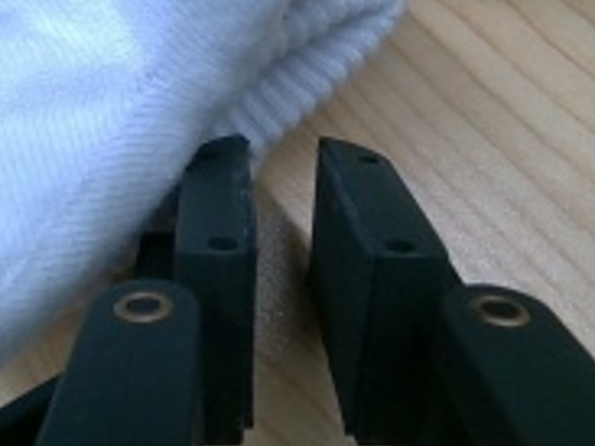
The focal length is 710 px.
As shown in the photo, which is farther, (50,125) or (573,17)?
(573,17)

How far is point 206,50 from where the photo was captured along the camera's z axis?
0.273 ft

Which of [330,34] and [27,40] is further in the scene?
[330,34]

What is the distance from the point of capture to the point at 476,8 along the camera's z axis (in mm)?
136

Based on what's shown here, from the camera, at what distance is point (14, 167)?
0.262 feet

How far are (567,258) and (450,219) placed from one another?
19mm

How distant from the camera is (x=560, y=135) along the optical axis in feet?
0.418

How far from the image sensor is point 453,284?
77mm

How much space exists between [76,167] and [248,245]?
2.2 centimetres

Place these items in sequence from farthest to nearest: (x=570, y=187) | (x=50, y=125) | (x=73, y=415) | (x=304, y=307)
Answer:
(x=570, y=187) > (x=304, y=307) > (x=50, y=125) > (x=73, y=415)

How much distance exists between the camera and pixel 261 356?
0.107m

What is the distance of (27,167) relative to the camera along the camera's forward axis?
0.078 metres

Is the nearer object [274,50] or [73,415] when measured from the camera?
[73,415]

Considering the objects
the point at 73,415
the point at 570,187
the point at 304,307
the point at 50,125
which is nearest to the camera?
the point at 73,415

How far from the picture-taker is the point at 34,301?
0.079 meters

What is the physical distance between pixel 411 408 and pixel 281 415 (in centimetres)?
3.2

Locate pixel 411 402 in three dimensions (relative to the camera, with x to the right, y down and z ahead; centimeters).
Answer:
(1.2, 1.9, 7.9)

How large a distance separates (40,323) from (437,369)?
0.045 meters

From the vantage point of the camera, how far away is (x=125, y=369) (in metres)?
0.061

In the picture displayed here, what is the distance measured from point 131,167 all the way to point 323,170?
2.6 cm

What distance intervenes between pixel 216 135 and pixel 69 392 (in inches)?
2.06

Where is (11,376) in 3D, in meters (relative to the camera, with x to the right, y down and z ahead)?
(-0.039, 0.021, 0.093)

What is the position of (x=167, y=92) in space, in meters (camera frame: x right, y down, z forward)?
(-0.016, -0.016, 0.082)
